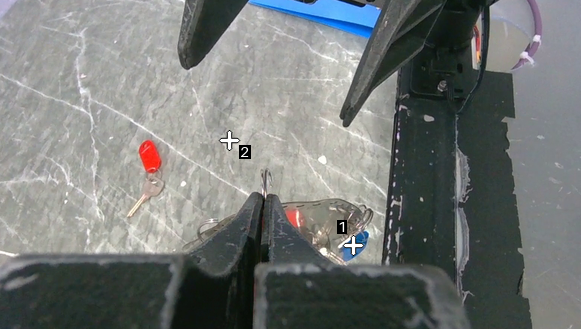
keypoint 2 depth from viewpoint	0.389 meters
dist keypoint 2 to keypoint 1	0.188 meters
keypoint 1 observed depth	0.311 meters
